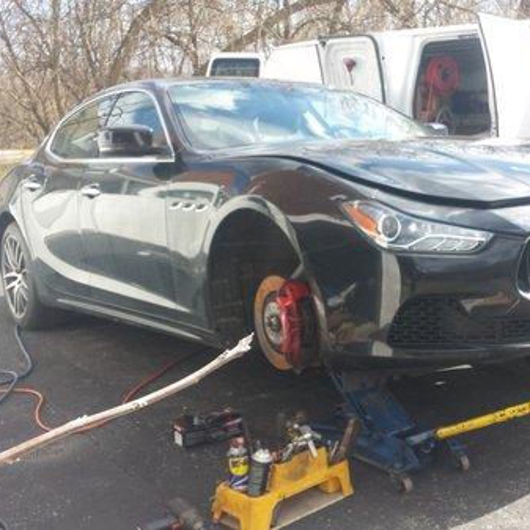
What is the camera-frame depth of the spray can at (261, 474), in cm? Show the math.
Edge pixels: (263, 447), (256, 496)
True size across the line of sight ≈ 17.2 cm
Apparent size = √((263 − 256)² + (496 − 447)²) = 49 px
Focal length ≈ 880 px
Distance from the camera = focal length × true size ÷ apparent size = 880 × 17.2 ÷ 49 = 308.9 cm
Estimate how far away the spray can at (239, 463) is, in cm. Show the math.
Edge pixels: (238, 436), (238, 489)
True size across the line of sight ≈ 19.1 cm
Apparent size = 489 − 436 = 53 px
Distance from the camera = focal length × true size ÷ apparent size = 880 × 19.1 ÷ 53 = 317.1 cm
